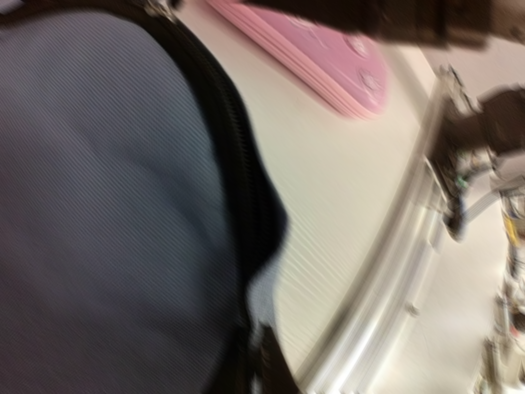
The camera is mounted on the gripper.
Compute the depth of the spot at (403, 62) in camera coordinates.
35.6cm
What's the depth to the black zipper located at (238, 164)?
13.8cm
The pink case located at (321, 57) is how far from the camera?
20.0cm
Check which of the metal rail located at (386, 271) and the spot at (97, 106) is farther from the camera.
the metal rail located at (386, 271)
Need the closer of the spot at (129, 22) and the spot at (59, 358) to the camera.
the spot at (59, 358)
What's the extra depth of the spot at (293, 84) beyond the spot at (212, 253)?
8.4cm
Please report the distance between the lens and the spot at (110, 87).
13.1cm
